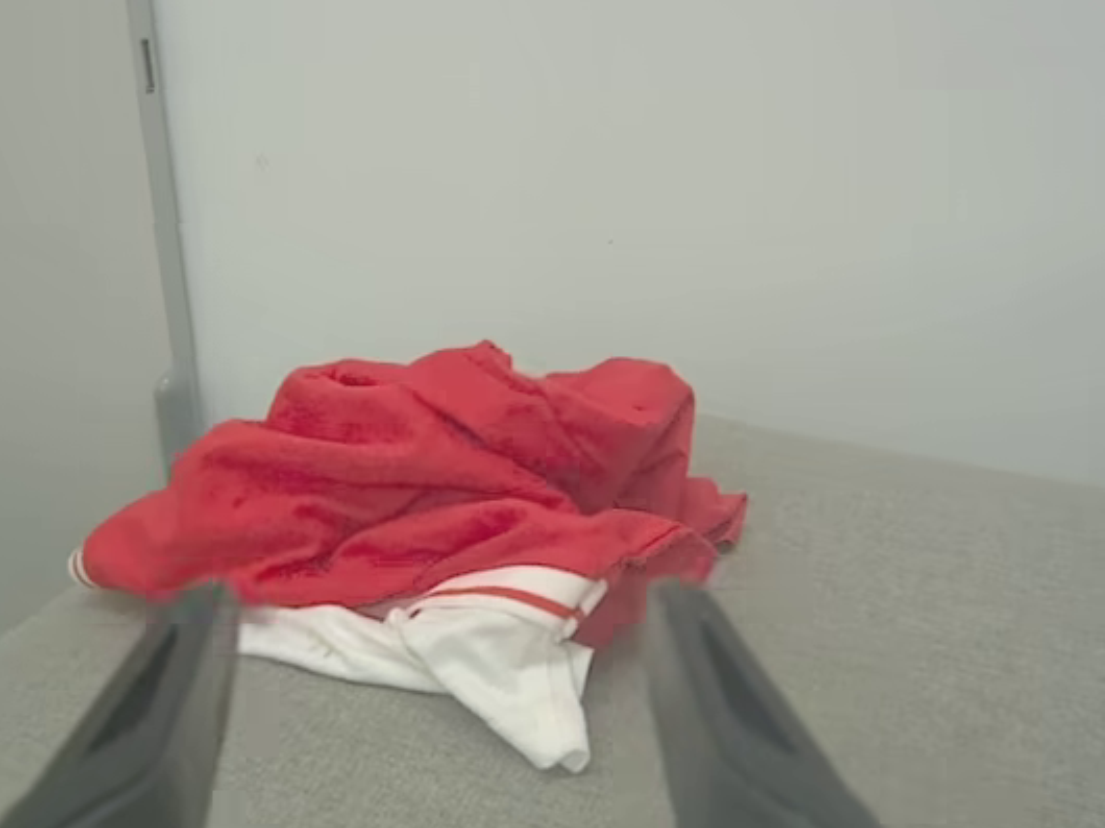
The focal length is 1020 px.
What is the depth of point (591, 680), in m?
0.33
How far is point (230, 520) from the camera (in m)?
0.35
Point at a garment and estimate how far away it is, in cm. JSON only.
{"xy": [447, 514], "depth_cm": 34.1}
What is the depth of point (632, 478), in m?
0.37
